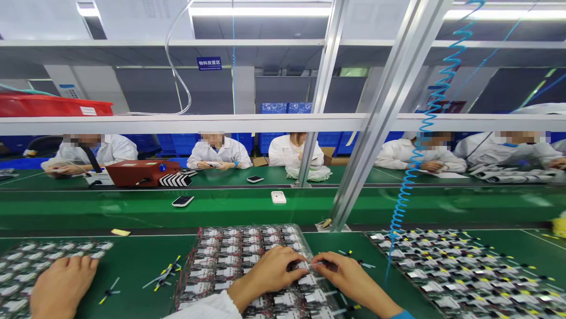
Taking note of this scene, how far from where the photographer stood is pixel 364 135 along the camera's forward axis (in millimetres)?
411

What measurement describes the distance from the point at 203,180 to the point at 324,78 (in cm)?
99.3

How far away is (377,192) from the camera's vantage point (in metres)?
1.710

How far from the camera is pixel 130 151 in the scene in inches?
40.19

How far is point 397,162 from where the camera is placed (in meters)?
1.393

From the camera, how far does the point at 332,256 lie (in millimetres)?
335

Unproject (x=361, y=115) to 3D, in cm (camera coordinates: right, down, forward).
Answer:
(18.2, -13.8, 41.3)

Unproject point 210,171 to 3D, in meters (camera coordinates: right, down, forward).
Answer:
(-0.570, 0.125, 1.086)

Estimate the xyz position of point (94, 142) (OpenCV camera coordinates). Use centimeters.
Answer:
(-130.6, -16.2, 81.0)

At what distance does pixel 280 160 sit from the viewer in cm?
123.5

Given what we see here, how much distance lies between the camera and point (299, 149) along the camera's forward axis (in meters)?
1.195

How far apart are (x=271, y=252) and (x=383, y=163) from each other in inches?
54.42

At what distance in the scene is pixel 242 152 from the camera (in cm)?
112.1

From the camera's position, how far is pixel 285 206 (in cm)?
96.8
